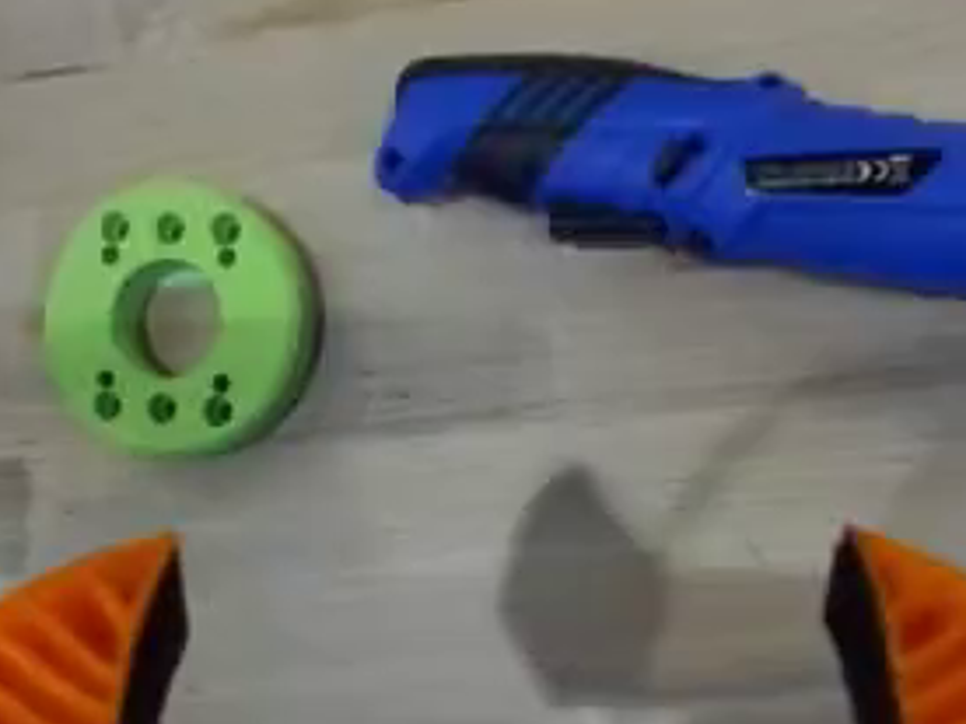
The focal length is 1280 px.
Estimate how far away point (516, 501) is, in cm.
40.2
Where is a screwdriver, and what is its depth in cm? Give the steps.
Location: (719, 169)
Endpoints: (775, 265), (801, 88)
Apparent size = sqrt((801 - 775)**2 + (265 - 88)**2) = 179 px
Physical size ~ 4.9 cm
Depth = focal length * physical size / apparent size = 1280 * 4.9 / 179 = 35.0 cm
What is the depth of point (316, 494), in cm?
41.6
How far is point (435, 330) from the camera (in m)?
0.407
